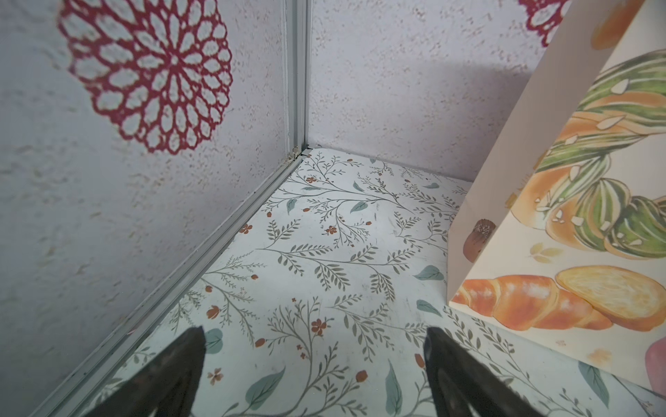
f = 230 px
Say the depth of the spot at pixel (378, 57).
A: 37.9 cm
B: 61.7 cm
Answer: A
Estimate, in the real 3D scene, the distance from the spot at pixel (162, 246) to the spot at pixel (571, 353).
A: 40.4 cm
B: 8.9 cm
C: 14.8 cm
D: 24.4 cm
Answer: A
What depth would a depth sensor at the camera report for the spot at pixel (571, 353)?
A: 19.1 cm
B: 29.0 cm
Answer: A
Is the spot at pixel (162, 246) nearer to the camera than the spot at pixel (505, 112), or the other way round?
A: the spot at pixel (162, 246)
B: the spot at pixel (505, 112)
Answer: A
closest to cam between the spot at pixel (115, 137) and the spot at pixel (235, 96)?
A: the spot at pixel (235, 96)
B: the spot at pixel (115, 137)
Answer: B
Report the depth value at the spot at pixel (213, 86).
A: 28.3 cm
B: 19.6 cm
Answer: A
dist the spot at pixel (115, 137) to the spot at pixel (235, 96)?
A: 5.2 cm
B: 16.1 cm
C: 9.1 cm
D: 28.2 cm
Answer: B
